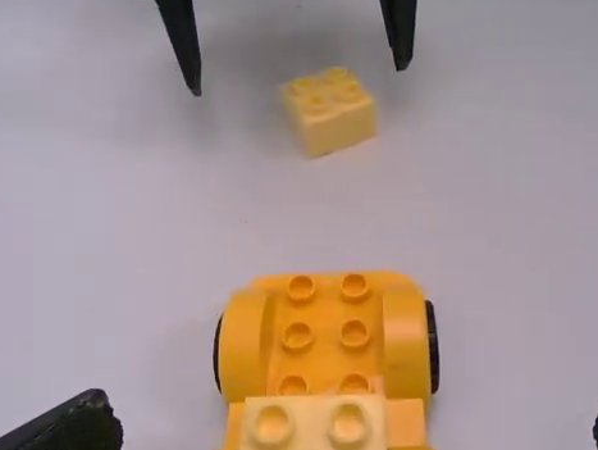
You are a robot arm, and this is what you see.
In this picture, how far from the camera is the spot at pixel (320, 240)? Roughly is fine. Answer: 19 centimetres
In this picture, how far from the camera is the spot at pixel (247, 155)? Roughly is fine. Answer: 23 centimetres
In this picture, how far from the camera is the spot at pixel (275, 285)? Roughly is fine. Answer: 16 centimetres
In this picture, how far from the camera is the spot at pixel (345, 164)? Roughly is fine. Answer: 22 centimetres
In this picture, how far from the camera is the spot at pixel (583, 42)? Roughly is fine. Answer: 26 centimetres
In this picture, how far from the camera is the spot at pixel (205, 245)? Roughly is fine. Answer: 20 centimetres
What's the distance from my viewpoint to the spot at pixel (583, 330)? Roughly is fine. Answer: 15 centimetres
